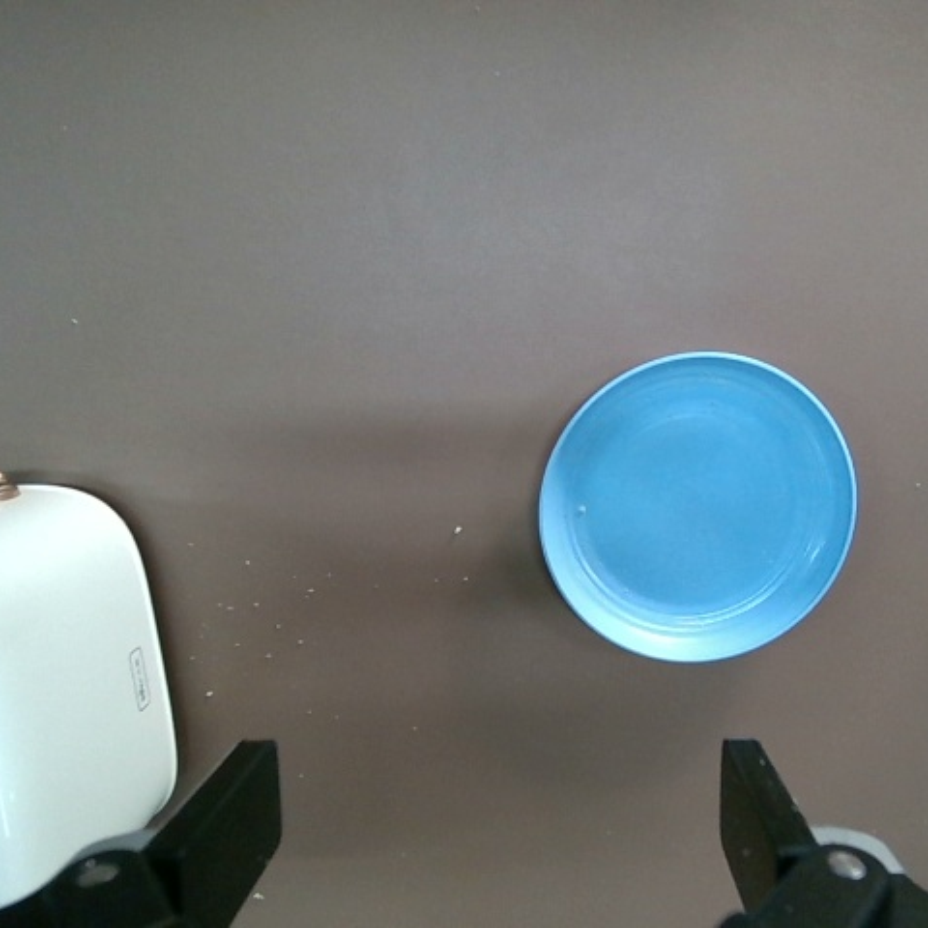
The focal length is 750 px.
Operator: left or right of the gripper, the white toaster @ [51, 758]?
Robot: Left
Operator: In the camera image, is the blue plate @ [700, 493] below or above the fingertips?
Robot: Above
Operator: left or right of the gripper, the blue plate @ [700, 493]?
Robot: Right
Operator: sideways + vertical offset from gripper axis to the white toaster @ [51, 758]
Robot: 232 millimeters to the left and 94 millimeters down
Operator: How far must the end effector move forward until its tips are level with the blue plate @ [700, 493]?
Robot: 320 millimeters
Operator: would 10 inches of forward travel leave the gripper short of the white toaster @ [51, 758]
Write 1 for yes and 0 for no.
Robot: 0
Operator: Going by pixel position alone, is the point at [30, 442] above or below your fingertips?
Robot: Above
